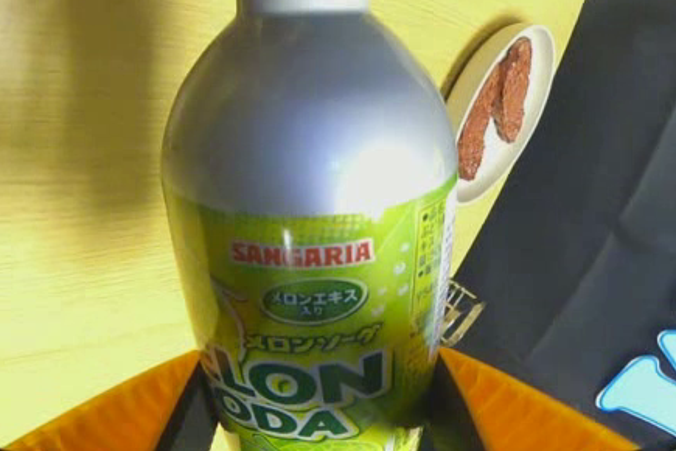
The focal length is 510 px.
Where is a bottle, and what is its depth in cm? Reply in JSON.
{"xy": [305, 131], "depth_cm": 8.6}
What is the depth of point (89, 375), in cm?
31.4
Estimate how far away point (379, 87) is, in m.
0.091
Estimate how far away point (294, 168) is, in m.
0.086
